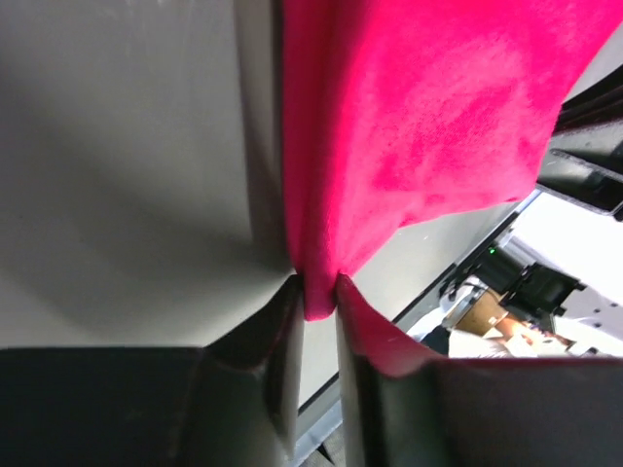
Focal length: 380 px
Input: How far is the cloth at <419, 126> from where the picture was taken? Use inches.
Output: 5.2
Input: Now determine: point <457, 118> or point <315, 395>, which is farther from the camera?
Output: point <315, 395>
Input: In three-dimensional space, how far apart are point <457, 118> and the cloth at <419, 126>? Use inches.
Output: 0.8
